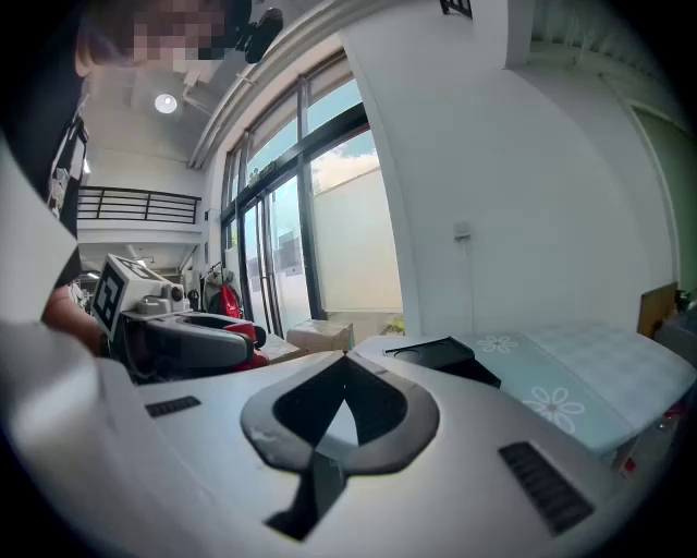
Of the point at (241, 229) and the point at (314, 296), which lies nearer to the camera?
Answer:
the point at (314, 296)
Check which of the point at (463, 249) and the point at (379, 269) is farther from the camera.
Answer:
the point at (379, 269)
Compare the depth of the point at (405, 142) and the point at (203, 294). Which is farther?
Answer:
the point at (203, 294)
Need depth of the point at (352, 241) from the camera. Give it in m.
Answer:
1.46 metres
